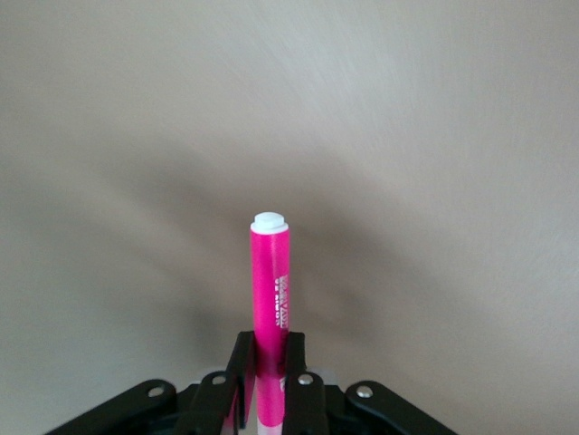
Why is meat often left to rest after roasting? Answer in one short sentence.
Resting helps the meat keep its juices when it is cut.
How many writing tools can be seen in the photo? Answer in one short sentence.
There is one writing tool.
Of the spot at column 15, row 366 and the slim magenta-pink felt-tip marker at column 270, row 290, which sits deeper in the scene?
spot at column 15, row 366
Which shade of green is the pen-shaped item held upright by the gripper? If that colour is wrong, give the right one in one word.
Pink
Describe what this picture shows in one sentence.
A black gripper holds a bright pink marker upright in front of a plain greyish-beige surface with soft shadows on it.
